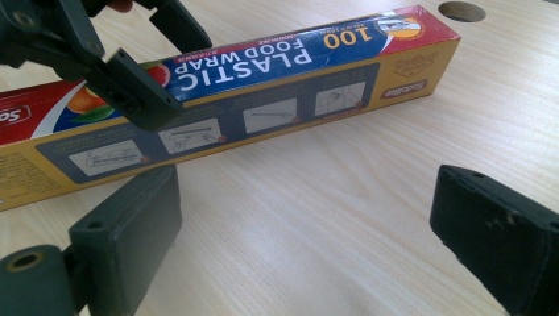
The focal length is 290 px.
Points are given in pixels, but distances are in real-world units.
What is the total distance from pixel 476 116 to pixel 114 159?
263 mm

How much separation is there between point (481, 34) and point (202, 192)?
1.036 feet

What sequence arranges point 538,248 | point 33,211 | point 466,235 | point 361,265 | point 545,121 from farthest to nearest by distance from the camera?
point 545,121 > point 33,211 > point 361,265 > point 466,235 > point 538,248

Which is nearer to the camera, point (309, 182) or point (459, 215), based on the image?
point (459, 215)

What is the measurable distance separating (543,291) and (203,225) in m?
0.15

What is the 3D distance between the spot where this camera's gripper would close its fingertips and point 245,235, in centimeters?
7.3

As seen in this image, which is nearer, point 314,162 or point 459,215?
point 459,215

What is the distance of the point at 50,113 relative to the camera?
0.16 meters

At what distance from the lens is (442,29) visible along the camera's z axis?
19.9 centimetres

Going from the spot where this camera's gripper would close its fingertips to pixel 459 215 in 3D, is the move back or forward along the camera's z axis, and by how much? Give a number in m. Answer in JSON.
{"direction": "back", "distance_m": 0.030}

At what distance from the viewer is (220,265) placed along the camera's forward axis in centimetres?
15.7

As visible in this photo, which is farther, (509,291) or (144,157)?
(144,157)

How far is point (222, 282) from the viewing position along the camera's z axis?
0.15 meters

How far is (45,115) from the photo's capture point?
0.521 ft

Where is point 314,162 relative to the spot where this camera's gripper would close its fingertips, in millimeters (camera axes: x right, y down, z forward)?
(16, -3, 86)

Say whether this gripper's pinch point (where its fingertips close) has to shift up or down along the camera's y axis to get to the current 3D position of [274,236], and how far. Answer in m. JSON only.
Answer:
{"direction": "down", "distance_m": 0.039}

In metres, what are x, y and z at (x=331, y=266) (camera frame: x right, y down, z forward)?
(0.028, 0.059, 0.155)

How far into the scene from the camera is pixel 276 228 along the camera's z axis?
169mm

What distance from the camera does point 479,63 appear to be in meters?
0.26

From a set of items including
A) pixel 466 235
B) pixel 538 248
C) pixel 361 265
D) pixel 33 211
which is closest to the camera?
pixel 538 248

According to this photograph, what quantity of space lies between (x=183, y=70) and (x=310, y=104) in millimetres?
86

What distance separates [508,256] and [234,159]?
16.1 cm

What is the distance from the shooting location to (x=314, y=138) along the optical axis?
0.694 feet

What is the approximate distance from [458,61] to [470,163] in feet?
0.41

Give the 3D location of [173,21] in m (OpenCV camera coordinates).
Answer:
(-0.072, -0.093, 0.194)

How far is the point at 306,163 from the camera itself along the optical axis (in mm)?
198

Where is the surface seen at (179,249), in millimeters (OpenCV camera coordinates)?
(-56, 52, 163)
